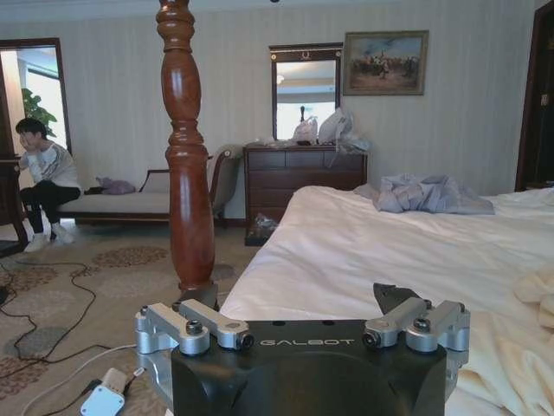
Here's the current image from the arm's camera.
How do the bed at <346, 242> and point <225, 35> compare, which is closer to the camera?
The bed at <346, 242>.
